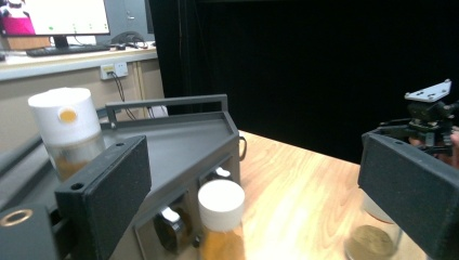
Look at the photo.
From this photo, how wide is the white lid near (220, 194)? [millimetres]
46 mm
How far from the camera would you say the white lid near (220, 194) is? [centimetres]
26.5 cm
